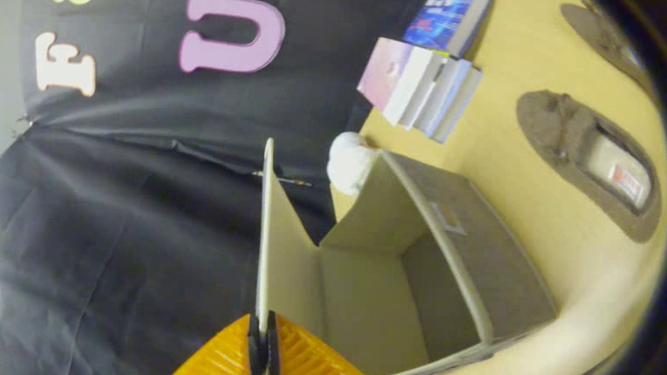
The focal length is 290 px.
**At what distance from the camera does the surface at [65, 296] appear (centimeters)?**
Close to 39.1 centimeters.

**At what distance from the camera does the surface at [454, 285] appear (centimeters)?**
The camera is 34.6 centimeters from the surface at [454, 285].

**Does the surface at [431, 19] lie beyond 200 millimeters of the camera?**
Yes.

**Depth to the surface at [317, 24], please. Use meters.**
Roughly 0.734 meters.

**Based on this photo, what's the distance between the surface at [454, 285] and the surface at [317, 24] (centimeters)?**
Around 82.5 centimeters, point to point.

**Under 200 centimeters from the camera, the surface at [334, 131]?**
Yes.

